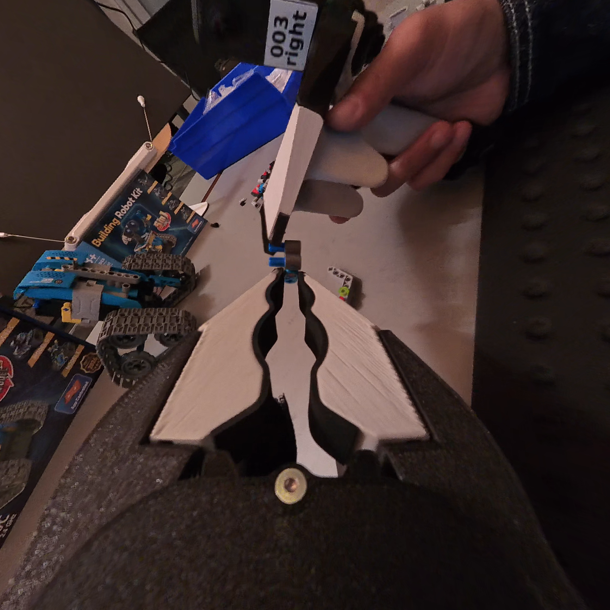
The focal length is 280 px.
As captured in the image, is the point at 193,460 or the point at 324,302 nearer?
the point at 193,460

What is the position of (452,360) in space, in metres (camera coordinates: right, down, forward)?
(0.084, 0.032, 0.166)

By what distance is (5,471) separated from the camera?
1.119 ft

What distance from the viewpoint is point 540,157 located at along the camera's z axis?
177mm

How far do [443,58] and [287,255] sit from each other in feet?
0.448

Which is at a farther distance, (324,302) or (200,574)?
(324,302)

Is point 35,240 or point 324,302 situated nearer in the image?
point 324,302

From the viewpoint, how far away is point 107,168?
42.7 cm

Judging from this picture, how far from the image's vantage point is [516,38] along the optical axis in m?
0.165

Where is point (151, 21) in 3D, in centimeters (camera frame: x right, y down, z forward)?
(-63.1, -116.4, 113.0)

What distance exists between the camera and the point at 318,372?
80 mm

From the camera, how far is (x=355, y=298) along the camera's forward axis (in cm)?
22.8

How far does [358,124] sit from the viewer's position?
148 millimetres

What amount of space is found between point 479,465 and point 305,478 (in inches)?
1.44

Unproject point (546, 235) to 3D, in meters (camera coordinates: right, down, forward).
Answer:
(0.125, -0.036, 0.152)

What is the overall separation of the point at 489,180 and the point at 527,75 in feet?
0.195

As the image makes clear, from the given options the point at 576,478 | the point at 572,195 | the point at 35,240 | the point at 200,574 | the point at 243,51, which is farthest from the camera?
the point at 35,240

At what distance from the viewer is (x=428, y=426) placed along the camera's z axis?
67 millimetres

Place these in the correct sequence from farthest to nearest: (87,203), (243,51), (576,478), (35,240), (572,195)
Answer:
1. (87,203)
2. (35,240)
3. (243,51)
4. (572,195)
5. (576,478)

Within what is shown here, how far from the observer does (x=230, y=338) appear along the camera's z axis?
0.091 m

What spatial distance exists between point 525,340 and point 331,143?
13.4cm

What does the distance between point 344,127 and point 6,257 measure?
47.9 cm

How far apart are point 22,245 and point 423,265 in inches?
19.94
